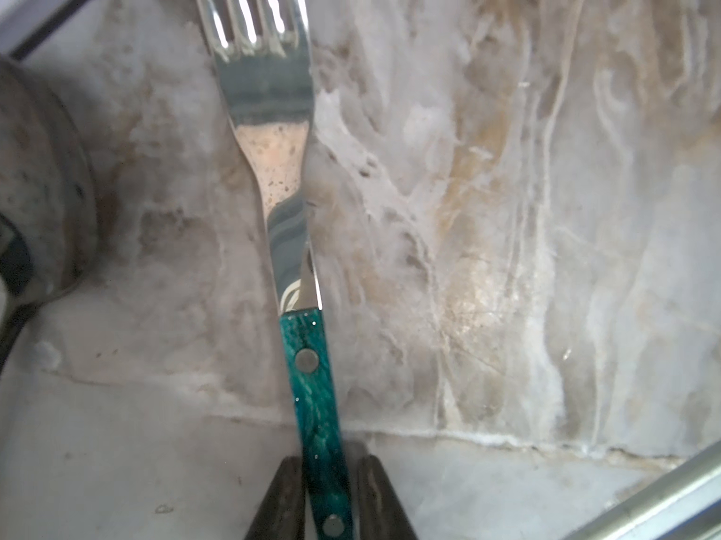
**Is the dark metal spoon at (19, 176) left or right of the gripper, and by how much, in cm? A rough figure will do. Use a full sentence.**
The lateral move that lines the hand up with the dark metal spoon at (19, 176) is 7 cm left.

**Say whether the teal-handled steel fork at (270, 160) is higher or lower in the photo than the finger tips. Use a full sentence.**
In the photo, the teal-handled steel fork at (270, 160) appears higher than the finger tips.

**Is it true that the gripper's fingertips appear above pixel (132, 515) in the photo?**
Yes.

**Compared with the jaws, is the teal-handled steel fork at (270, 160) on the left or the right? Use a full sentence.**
With respect to the fingers, the teal-handled steel fork at (270, 160) is located on the left.

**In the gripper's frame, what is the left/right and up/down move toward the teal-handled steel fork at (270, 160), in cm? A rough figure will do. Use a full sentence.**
The sideways and vertical offset from the gripper's axis to the teal-handled steel fork at (270, 160) is 2 cm left and 8 cm up.

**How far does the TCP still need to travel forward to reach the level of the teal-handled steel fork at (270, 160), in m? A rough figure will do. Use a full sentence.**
To be level with the teal-handled steel fork at (270, 160), the gripper must still advance 0.03 m.

